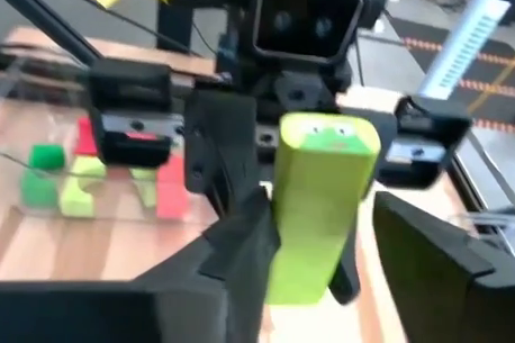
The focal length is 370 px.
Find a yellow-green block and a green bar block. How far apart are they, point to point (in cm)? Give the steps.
Yellow-green block: pixel (77, 202), depth ≈ 37.5 cm
Green bar block: pixel (46, 158), depth ≈ 39.7 cm
Gap across the image ≈ 6.5 cm
Depth gap = 39.7 - 37.5 = 2.2 cm
Straight-line distance = √(gap across the image² + depth gap²) = √(6.5² + 2.2²) = 6.9 cm
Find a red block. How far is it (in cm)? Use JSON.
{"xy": [171, 195], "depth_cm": 40.7}
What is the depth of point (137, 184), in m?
0.425
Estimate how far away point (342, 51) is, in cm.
17.0
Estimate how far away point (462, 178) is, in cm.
59.6
